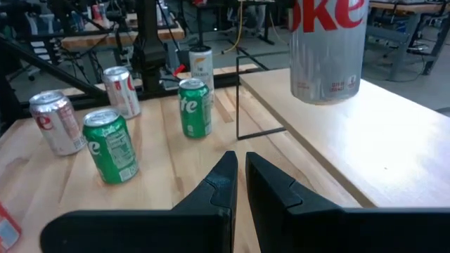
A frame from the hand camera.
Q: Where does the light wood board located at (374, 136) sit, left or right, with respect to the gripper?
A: From what I can see, right.
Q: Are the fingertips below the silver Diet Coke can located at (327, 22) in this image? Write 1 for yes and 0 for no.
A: 1.
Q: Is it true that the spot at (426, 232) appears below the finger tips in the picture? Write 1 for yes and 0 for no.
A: 1.
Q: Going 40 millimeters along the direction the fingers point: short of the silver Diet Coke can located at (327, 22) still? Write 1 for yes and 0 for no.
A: 1
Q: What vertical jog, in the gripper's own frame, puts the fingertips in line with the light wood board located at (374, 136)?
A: Go 0.046 meters down.
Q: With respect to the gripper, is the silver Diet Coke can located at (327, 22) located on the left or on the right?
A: The answer is right.
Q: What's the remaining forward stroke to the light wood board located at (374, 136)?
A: About 0.140 meters, forward only.
